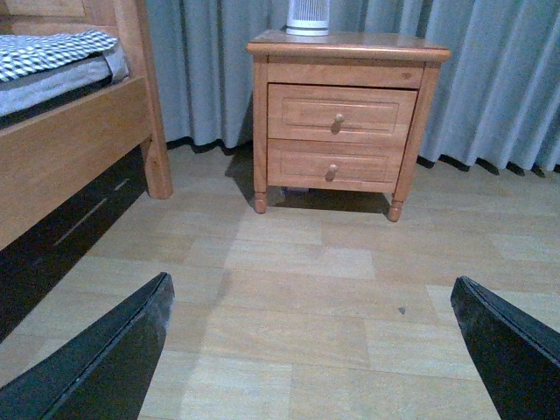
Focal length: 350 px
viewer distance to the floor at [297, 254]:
926 millimeters
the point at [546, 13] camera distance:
1052 millimeters
